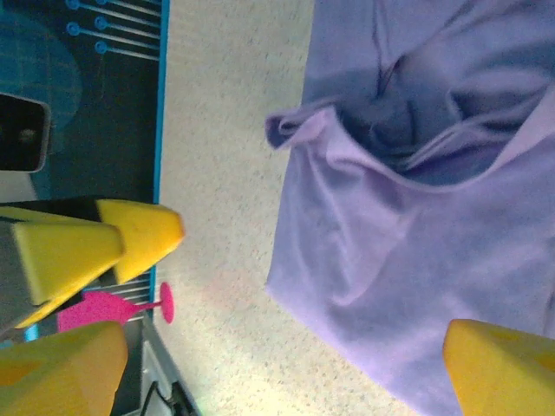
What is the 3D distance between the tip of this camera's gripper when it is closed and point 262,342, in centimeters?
28.3

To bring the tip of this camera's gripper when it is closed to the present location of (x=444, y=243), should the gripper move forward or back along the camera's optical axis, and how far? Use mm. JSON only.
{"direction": "forward", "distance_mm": 78}

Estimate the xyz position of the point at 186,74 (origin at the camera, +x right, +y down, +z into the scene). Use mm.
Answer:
(-133, -199, 489)

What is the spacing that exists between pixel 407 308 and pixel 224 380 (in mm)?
331

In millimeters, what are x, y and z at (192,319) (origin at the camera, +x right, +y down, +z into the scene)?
(-130, 163, 512)

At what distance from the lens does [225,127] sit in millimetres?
400

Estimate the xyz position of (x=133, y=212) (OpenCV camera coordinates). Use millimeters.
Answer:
(-91, 1, 211)

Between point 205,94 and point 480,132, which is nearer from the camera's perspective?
point 480,132

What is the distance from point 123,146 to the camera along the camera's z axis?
24.50 inches

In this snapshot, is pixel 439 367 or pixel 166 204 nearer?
pixel 439 367

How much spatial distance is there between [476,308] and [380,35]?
160 mm

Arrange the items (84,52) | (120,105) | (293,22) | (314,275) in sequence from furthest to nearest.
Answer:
(120,105) → (84,52) → (293,22) → (314,275)

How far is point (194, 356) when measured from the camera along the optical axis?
516 millimetres

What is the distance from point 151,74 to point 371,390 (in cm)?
60.9

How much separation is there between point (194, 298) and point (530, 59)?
469 mm

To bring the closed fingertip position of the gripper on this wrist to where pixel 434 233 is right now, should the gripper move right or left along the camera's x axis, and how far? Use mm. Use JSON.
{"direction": "right", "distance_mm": 79}

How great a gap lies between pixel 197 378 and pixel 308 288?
36.4 cm

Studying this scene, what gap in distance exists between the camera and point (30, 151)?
7.73 inches

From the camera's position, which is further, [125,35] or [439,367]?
[125,35]

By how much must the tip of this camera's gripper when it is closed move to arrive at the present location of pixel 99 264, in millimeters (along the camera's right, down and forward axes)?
(-79, -12, 52)

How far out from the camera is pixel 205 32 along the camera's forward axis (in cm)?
43.2

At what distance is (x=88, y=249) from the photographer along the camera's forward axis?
0.14m

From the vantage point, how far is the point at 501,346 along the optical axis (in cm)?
7.2

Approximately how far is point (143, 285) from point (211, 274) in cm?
34.6

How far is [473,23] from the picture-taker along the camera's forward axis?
16.5cm

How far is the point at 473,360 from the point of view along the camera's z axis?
0.264 ft

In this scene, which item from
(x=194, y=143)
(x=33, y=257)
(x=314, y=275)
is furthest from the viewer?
(x=194, y=143)
